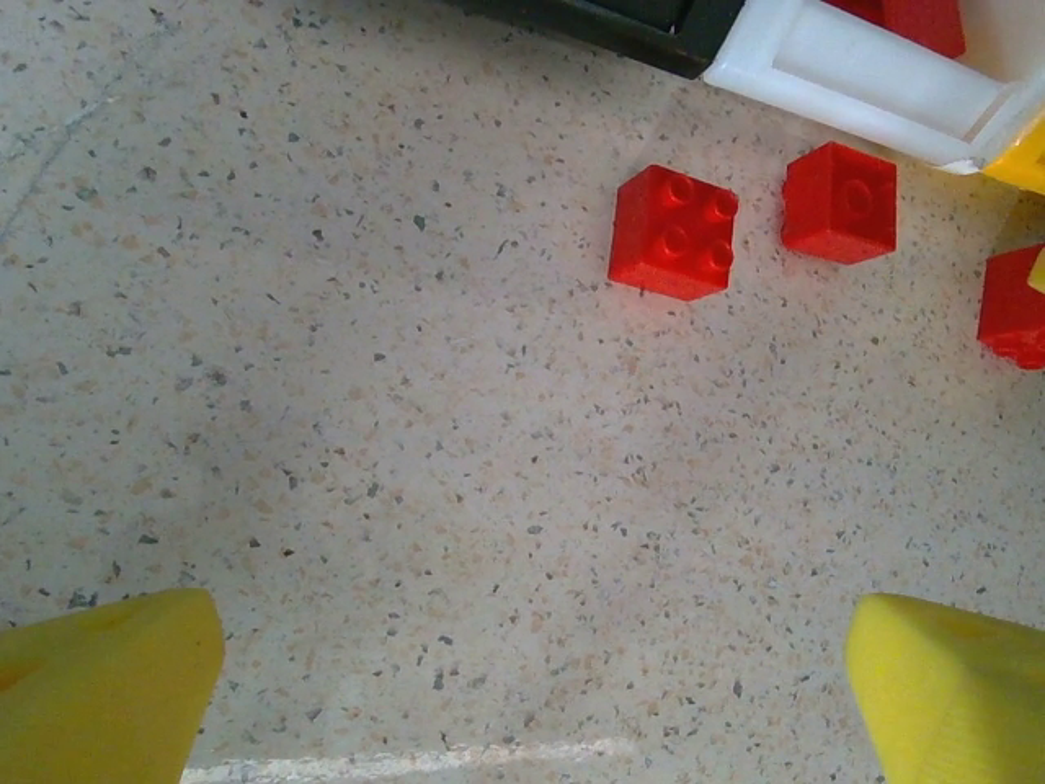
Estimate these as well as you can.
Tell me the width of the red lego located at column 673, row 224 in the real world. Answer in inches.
1.4
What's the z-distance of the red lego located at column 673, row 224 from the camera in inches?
7.3
